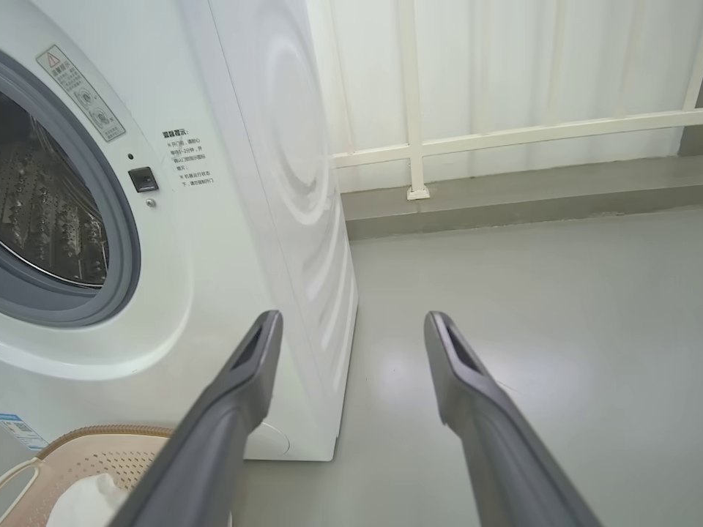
What's the camera depth reading for point <93, 453>?
a: 0.50 m b: 0.73 m
a: 0.50 m

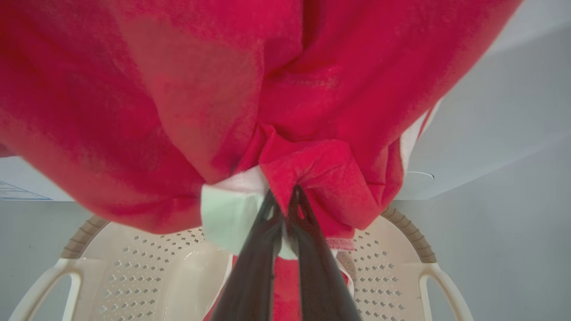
What's the camera depth reading for point <65, 205>?
a: 0.67 m b: 0.29 m c: 0.44 m d: 1.03 m
b: 0.29 m

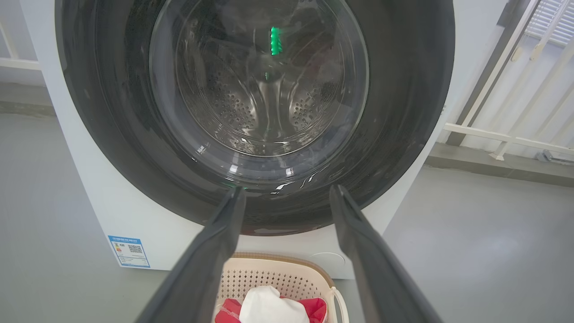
What's the camera depth reading for the perforated steel drum at <269, 112>?
a: 0.61 m b: 0.36 m
b: 0.36 m

